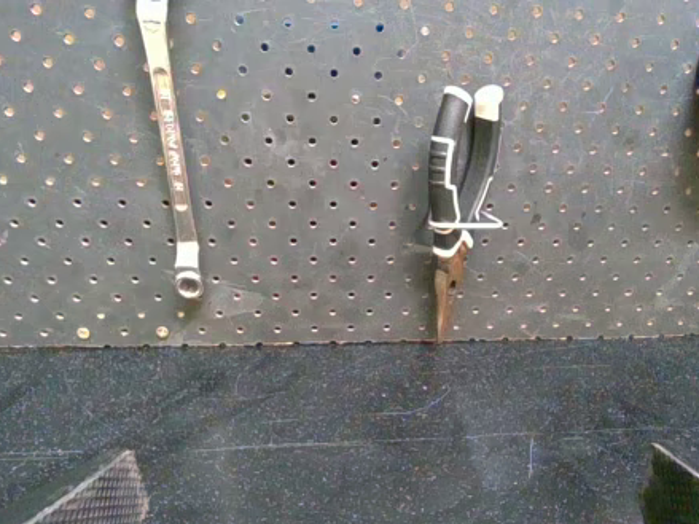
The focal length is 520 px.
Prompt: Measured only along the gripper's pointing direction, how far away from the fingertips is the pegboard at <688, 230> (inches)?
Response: ~11.3 in

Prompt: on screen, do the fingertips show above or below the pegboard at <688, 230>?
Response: Below

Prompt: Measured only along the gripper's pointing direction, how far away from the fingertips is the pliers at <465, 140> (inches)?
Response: ~9.8 in

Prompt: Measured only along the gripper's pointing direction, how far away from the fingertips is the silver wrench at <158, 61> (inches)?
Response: ~8.5 in

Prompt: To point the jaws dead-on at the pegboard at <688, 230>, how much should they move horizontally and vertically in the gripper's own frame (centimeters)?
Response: Right by 20.0 cm, down by 5.1 cm

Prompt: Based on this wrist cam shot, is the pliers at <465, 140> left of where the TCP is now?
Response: No

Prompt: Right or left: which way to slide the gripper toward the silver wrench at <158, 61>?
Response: Left

